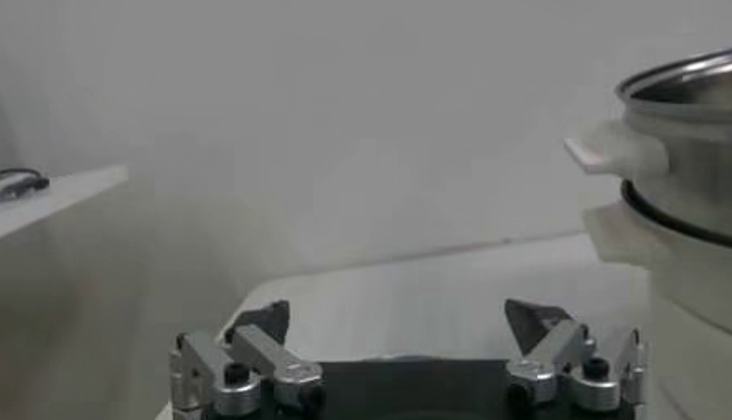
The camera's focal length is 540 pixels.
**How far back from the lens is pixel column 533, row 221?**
70.3 cm

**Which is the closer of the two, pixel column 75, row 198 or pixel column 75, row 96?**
pixel column 75, row 198

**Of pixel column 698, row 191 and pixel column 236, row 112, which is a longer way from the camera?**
pixel column 236, row 112

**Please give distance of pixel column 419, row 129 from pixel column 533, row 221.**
19.1 cm

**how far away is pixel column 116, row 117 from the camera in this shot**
74.2 cm

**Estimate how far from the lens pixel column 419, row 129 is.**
68.7 cm

